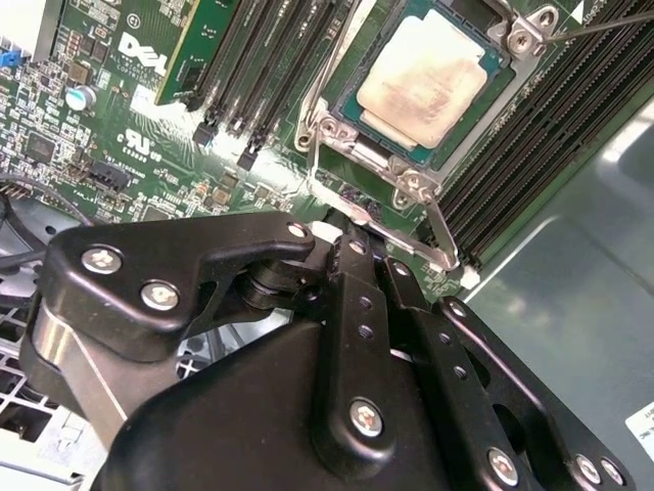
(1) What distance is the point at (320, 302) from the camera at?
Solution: around 10.4 cm
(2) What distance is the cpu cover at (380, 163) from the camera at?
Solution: around 18.5 cm
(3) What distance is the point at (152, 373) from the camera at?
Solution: around 6.7 cm
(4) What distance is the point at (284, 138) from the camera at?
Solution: around 18.4 cm
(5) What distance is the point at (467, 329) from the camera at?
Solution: around 11.1 cm
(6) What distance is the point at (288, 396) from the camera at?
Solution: around 6.7 cm
